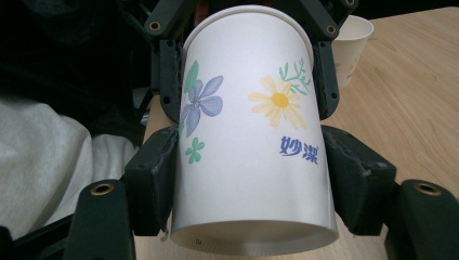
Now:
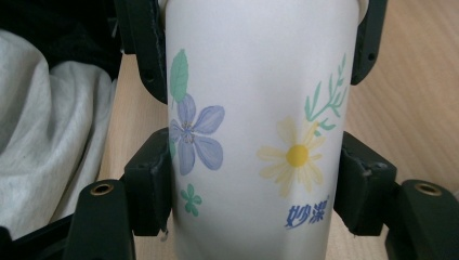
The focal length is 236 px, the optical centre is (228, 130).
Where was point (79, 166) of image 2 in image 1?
hidden
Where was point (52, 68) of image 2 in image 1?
[92, 141]
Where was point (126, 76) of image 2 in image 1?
hidden
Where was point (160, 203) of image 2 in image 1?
on the gripper
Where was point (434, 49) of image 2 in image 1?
[387, 120]
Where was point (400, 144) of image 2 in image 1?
hidden
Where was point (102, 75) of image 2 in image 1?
[127, 144]
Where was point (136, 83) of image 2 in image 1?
hidden
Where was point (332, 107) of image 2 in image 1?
moved
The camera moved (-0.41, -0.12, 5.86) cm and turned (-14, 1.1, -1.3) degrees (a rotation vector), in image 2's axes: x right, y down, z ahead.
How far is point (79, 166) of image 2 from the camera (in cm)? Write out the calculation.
Match in image 1: hidden, so can't triangulate
Depth by eye ≈ 19.4 cm
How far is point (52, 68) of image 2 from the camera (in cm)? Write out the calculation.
Match in image 1: (92, 141)
Lens distortion: small
With the camera's turn undone = (92, 141) rotated by (14, -1.1, 1.3) degrees = (83, 79)
Parallax in x = 83 - 52 = 31 px
Pixels from centre = 83 - 228 = -145 px
Depth = (focal length * move right - pixels from centre * move ahead) / parallax = (236 * (-0.41) - (-145) * 5.86) / 31 = (-96.76 - (-849.7)) / 31 = 752.94 / 31 = 24.3 cm
